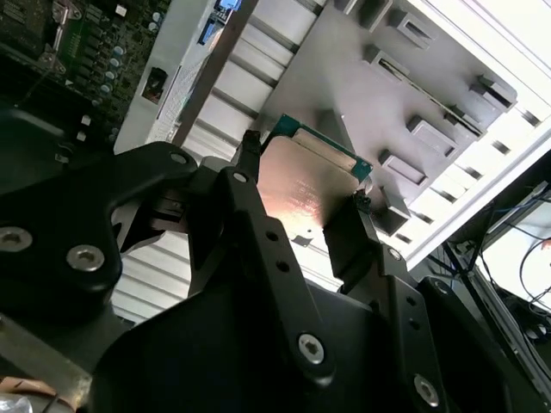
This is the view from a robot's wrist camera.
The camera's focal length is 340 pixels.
Estimate the true distance between pixel <102, 69> and pixel <204, 169>. I need it in mm. No need to be exact.
Approx. 284 mm

Does pixel <395, 343> or pixel <350, 118> sit farther from the camera?
Pixel <350, 118>

In the actual world, pixel <350, 118> is how far from pixel <141, 72> in mm? No need to be exact.
Approx. 217 mm

Which is farther away in this picture, pixel <204, 169> or pixel <102, 69>?
Pixel <102, 69>

which is nearer, pixel <141, 72> or pixel <221, 313>
Pixel <221, 313>

Where along the depth axis is pixel <232, 59>, counting from the camera in mm? No need to be exact.
Approx. 343 mm

What is the direct line distance between pixel <221, 313> and pixel <395, 343> in mm? No need to be exact.
Approx. 39 mm

